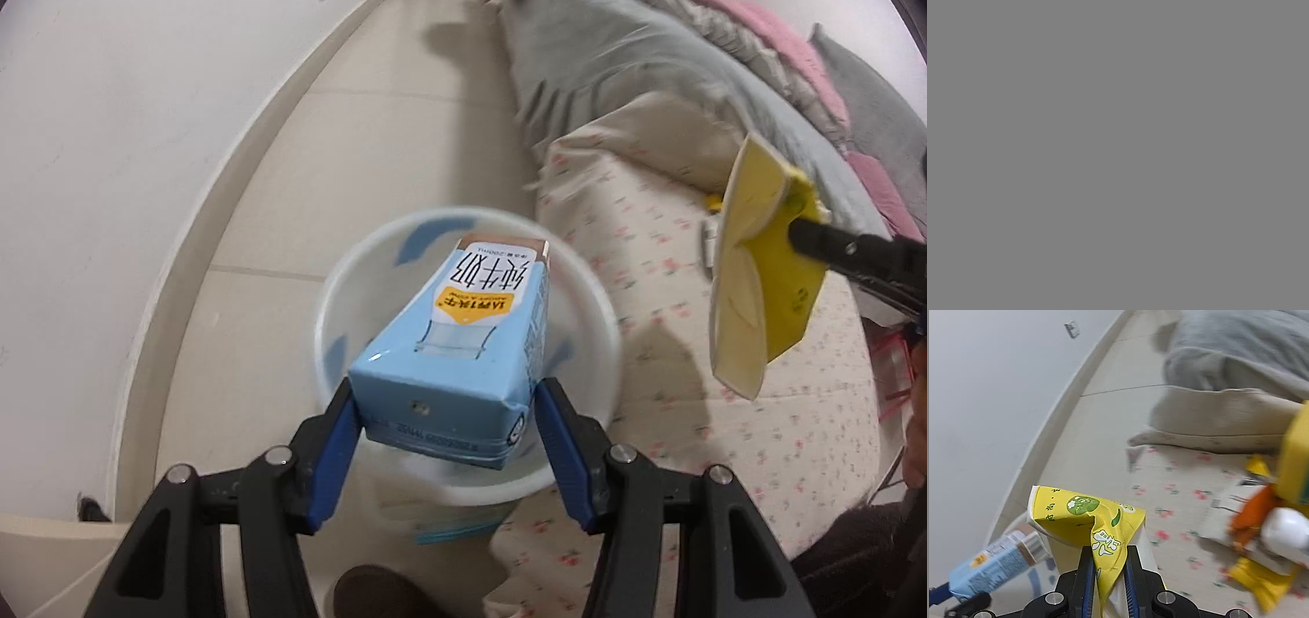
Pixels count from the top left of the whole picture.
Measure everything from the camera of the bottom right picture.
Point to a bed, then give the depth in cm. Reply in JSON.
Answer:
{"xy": [1281, 331], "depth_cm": 18.1}

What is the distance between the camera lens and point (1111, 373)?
1.124 meters

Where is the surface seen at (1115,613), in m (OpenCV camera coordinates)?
(-0.001, 0.075, 0.103)

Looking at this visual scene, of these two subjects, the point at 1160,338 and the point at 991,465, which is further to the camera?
the point at 1160,338

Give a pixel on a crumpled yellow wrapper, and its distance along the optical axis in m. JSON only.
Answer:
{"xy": [1097, 530], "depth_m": 0.109}

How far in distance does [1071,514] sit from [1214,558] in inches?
6.16

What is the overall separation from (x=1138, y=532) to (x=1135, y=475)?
6.45 inches

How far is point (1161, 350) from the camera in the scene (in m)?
1.119

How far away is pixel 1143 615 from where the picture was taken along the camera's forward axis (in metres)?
0.063

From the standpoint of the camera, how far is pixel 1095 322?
1222mm

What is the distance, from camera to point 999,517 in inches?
26.41

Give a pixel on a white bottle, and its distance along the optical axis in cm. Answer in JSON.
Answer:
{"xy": [1308, 542], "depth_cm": 12.8}

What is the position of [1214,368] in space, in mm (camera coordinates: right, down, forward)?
(93, -95, 204)

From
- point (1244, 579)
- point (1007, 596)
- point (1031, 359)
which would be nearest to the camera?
point (1244, 579)

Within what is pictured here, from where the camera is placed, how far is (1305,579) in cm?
15.0

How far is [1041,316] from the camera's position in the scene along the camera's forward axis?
0.832 meters

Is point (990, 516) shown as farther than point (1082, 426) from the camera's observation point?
No

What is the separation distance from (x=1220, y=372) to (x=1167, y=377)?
0.069m

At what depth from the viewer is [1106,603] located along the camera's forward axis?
101 mm

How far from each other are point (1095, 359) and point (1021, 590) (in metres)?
1.174
